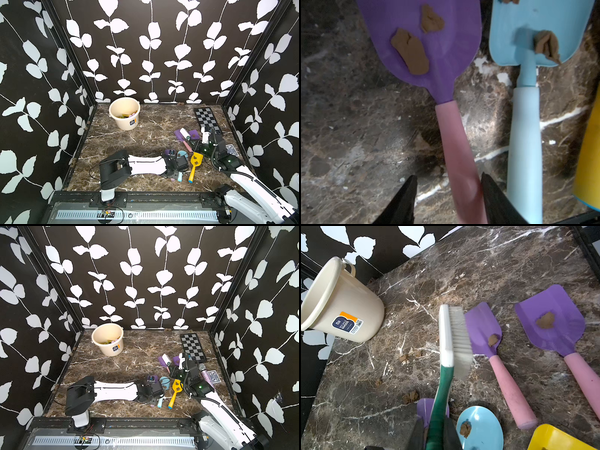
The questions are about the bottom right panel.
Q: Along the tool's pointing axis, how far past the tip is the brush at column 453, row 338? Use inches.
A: 2.2in
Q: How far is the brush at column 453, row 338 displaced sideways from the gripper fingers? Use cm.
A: Right by 1.8cm
